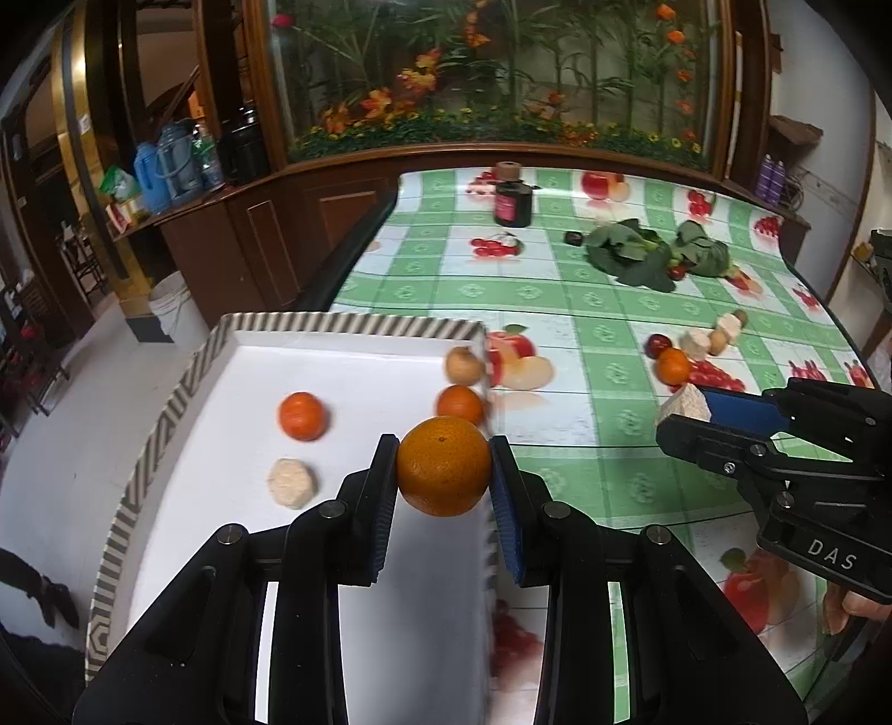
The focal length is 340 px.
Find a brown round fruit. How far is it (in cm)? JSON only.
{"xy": [444, 464], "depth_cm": 10.2}
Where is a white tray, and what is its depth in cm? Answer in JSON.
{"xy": [413, 633], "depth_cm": 13.5}
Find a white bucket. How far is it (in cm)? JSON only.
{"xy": [171, 303], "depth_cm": 128.8}
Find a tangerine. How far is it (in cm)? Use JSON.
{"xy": [673, 366], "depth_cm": 23.0}
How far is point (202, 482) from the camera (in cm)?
18.5
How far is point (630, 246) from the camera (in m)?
0.344
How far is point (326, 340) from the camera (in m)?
0.267
